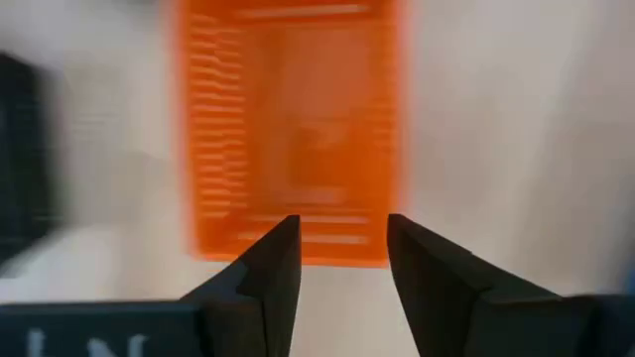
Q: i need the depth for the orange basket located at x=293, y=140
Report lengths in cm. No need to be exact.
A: roughly 21 cm
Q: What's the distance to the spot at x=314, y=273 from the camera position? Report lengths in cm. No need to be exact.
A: roughly 23 cm
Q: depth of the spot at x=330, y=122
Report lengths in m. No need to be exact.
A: roughly 0.21 m
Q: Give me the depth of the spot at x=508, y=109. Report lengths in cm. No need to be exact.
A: roughly 20 cm
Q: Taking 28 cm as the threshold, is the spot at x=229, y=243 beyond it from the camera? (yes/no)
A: no
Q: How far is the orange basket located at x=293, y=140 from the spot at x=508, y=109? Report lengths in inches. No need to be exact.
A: roughly 5 in
